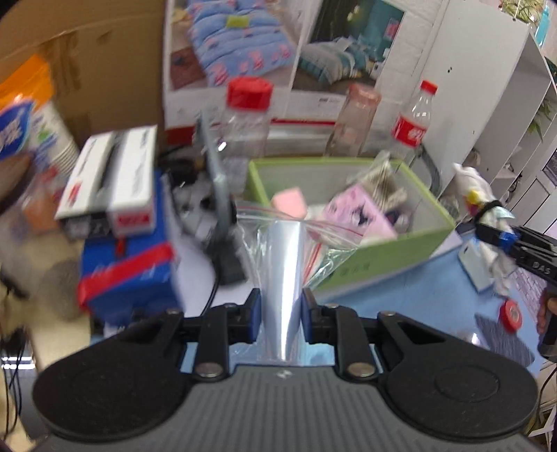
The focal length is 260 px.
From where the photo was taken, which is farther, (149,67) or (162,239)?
(149,67)

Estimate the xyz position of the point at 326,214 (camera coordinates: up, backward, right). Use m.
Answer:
(0.025, -0.376, 0.058)

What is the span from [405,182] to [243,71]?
32.3 cm

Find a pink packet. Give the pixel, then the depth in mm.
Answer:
(362, 216), 342 mm

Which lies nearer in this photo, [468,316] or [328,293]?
[328,293]

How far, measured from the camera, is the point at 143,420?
0.119ft

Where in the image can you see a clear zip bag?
(284, 260)

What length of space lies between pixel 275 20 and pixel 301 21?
0.043m

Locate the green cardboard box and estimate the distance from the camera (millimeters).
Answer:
[382, 250], 290 millimeters

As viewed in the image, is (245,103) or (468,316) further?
(468,316)

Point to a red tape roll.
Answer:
(512,313)

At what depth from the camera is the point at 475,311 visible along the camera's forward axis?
0.364 metres

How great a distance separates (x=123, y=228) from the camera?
211 millimetres

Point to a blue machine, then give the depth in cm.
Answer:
(128, 264), 20.4 cm

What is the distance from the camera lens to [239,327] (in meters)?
0.095

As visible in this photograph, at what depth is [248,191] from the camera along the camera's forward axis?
34.2cm

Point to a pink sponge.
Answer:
(290,206)

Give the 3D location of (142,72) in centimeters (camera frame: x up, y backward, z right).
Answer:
(22.3, -27.1, -20.1)

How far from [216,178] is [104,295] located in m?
0.166

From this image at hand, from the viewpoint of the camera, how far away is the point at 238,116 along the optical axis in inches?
11.13

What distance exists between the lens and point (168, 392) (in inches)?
1.82

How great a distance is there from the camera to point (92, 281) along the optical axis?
0.183 metres

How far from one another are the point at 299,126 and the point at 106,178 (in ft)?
0.971
